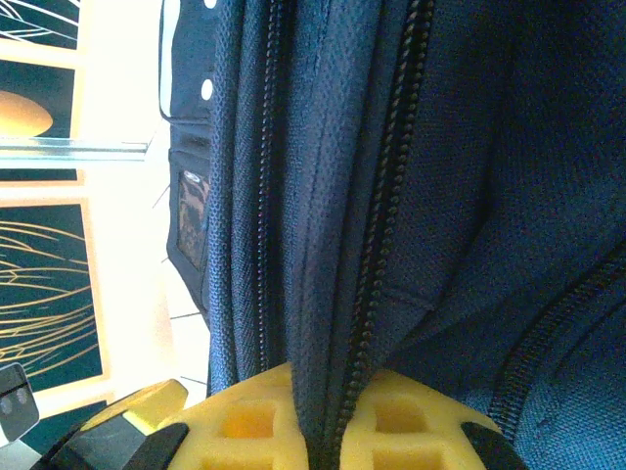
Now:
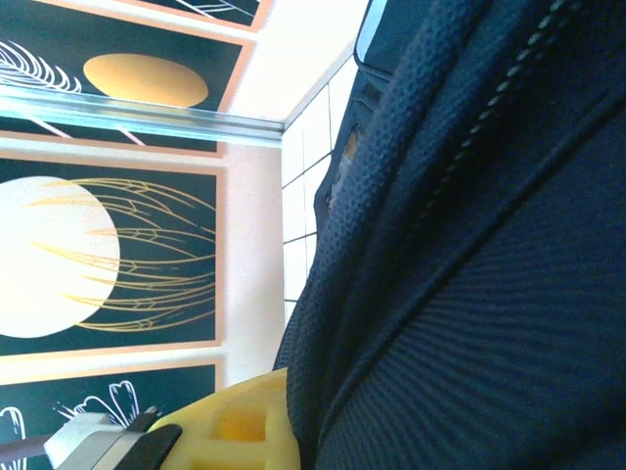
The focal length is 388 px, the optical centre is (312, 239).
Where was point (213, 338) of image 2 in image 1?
[100, 372]
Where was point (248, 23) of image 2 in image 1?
[73, 47]
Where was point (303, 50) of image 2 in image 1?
[141, 71]
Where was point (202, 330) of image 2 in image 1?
[86, 367]
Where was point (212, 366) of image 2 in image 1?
[103, 402]
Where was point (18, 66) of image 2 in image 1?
out of view
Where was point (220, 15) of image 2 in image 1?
[38, 39]
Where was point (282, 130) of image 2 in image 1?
[144, 151]
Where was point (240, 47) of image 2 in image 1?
[72, 71]
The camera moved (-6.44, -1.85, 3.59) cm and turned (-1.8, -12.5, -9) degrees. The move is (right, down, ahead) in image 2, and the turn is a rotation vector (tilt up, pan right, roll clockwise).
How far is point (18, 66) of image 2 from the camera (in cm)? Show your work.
Match in image 1: out of view, so can't triangulate
Depth by eye ≈ 53.8 cm
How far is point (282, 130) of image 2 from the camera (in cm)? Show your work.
Match in image 1: (144, 151)
Lens distortion: small
Without the rotation = (144, 151) rotated by (1.8, 12.5, 9) degrees = (251, 126)
Shift in x = 251 − 282 = -31 px
Pixels from centre = 251 − 312 = -61 px
Depth = (focal length × move right − pixels from centre × move ahead) / shift = (388 × (-6.44) − (-61) × 3.59) / (-31) = (-2498.72 − (-218.99)) / (-31) = -2279.73 / (-31) = 73.5 cm
